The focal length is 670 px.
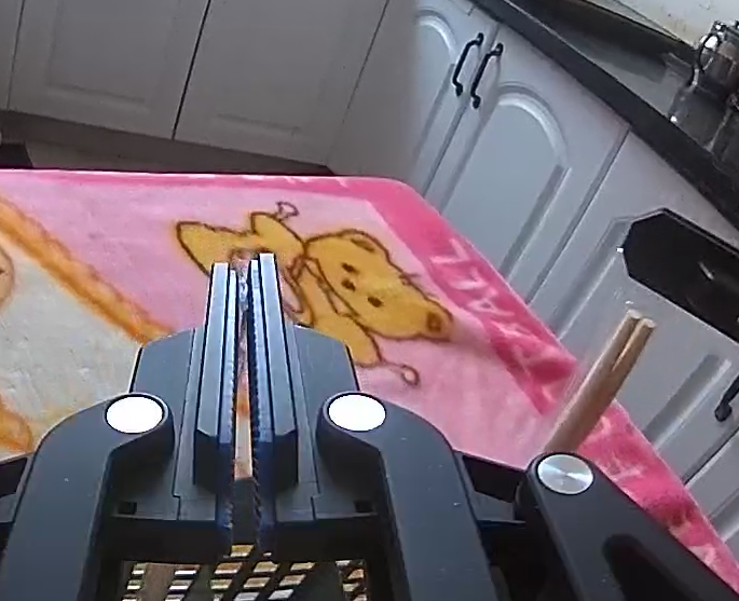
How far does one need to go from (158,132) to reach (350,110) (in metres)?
0.48

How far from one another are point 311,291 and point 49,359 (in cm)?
22.4

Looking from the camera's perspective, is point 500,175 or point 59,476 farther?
point 500,175

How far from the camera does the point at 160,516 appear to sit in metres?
0.07

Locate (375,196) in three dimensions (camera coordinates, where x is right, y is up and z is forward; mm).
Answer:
(7, 109, 700)

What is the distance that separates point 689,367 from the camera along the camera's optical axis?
2.424 feet

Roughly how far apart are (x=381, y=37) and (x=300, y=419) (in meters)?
1.53

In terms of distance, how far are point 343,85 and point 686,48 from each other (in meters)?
0.83

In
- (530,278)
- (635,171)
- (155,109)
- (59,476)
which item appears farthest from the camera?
(155,109)

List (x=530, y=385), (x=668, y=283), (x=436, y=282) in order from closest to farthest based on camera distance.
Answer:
1. (x=668, y=283)
2. (x=530, y=385)
3. (x=436, y=282)

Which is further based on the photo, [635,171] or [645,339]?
[635,171]

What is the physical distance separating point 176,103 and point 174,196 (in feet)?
3.35

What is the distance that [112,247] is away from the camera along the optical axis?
478 mm

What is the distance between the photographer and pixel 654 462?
1.713ft

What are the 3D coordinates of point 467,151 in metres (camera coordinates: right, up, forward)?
(0.183, 0.264, 1.190)

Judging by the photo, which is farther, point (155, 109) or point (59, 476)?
point (155, 109)

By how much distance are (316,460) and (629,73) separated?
0.98 meters

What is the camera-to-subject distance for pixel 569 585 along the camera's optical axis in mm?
64

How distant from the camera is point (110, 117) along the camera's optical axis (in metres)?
1.45

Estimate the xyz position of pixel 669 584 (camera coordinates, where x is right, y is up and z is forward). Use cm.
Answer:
(3.4, -3.3, 6.3)

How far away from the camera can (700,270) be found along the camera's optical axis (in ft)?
0.49

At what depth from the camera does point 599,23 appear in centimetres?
110.9

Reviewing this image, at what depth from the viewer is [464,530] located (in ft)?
0.23
